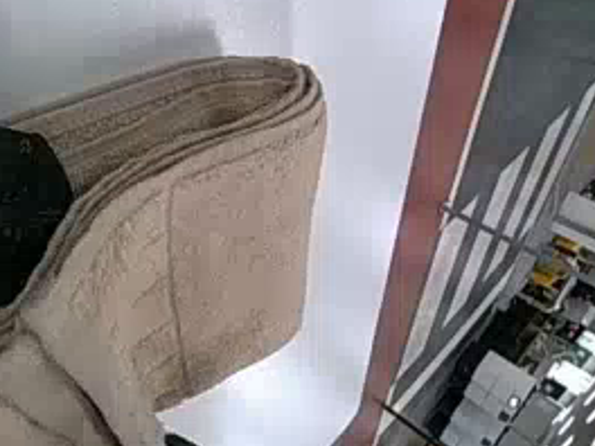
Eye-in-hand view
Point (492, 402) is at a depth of 8.07m.
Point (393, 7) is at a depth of 0.33m.
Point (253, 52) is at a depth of 0.25m.
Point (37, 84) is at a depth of 0.17m.
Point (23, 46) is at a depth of 0.16m.
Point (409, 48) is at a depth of 0.37m.
